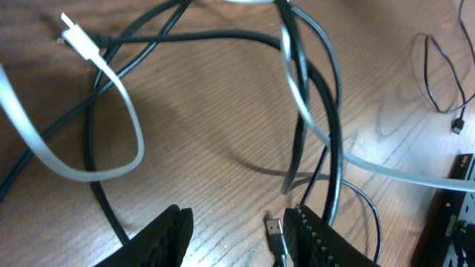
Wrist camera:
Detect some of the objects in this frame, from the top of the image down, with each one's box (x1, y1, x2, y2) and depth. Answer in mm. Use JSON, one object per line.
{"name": "black cable", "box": [83, 0, 191, 245], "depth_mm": 151}
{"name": "white usb cable", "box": [0, 13, 144, 182], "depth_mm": 155}
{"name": "black cable", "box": [292, 175, 382, 263], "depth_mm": 284}
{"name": "black cable", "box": [451, 220, 466, 267], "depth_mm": 338}

